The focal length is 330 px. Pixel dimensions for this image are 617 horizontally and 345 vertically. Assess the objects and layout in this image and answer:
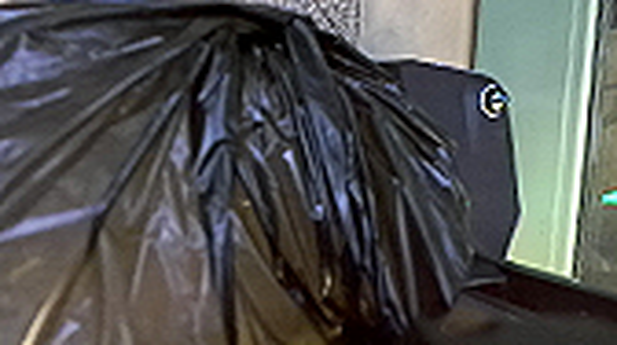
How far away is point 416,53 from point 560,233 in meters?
0.52

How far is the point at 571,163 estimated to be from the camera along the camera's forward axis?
0.66m

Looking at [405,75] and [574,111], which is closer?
[405,75]

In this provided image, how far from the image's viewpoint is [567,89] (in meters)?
0.66

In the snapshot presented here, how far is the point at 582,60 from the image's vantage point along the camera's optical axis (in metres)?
0.65

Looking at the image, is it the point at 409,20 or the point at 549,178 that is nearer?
the point at 549,178

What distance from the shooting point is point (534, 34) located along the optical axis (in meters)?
0.72

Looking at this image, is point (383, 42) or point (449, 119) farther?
point (383, 42)

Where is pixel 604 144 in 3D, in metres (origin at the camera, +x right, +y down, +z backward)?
(0.602, -0.056, -0.677)

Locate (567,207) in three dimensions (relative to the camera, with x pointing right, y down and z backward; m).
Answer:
(0.515, 0.069, -0.662)

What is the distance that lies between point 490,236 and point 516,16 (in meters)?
0.54

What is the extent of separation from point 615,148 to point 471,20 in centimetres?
46.9

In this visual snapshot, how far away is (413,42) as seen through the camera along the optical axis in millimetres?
846

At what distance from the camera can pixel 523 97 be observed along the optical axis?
740 mm

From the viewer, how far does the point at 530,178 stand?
2.352 feet

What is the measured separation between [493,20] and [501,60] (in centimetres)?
11.0

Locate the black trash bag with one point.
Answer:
(273, 166)

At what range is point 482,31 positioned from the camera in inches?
33.49
